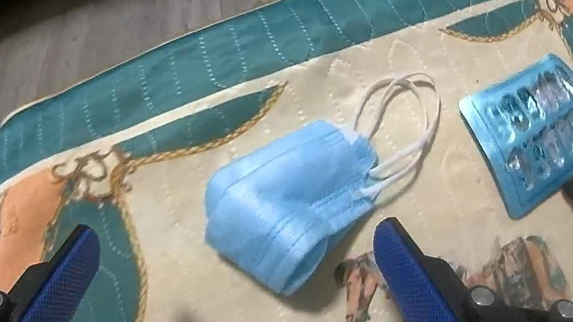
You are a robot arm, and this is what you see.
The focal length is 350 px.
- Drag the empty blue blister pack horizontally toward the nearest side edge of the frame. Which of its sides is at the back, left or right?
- Left
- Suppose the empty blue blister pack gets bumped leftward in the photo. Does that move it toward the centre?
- Yes
